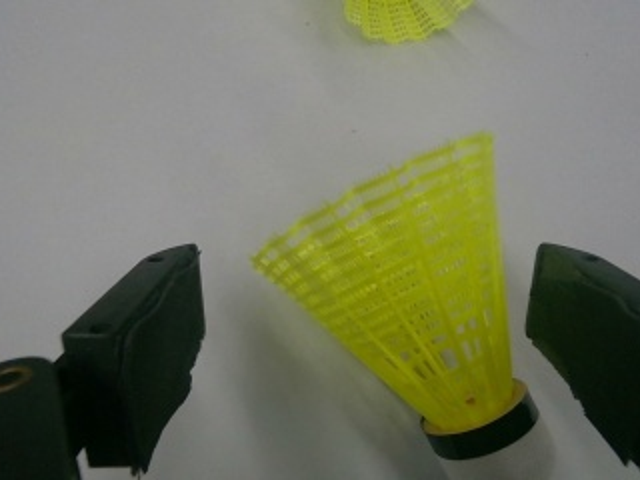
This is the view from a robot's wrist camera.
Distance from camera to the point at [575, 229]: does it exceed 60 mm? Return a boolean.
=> true
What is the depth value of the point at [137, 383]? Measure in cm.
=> about 6.5 cm
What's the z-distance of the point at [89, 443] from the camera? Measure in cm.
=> about 6.5 cm
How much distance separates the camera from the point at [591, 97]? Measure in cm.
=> about 17.5 cm
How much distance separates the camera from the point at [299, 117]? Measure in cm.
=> about 16.0 cm
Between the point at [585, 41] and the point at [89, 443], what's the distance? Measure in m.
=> about 0.231 m
